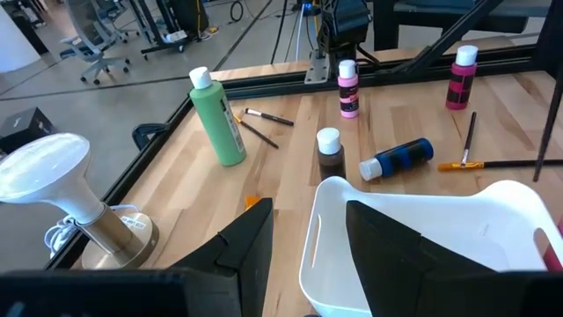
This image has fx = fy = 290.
(1) need distance pixel [146, 119] to pixel [42, 70]
Report lengths in m. Tell me briefly.
Solution: Measured in 3D, the distance from pixel [146, 119] to pixel [42, 70] is 3.21 m.
(2) Given pixel [146, 119] and pixel [42, 70], return the one closer to the camera. Tell me briefly.
Solution: Checking pixel [146, 119] against pixel [42, 70], the one with less depth is pixel [146, 119].
(3) Camera-to-pixel [131, 170] range in m? Tell me briefly.
Solution: The distance between the lens and pixel [131, 170] is 0.51 m.
(4) Compute the depth of pixel [42, 46] in camera coordinates. Report lengths in m. Tell me briefly.
Solution: Seen from the camera, pixel [42, 46] lies at a depth of 4.62 m.
(5) In terms of depth, which comes first from the camera: pixel [149, 284] or pixel [230, 217]? Tell me briefly.
Solution: Of pixel [149, 284] and pixel [230, 217], nearest the camera position is pixel [149, 284].
(6) Distance of pixel [5, 135] from the lens in m? Tell me briefly.
Solution: From the lens, pixel [5, 135] is about 2.35 m away.
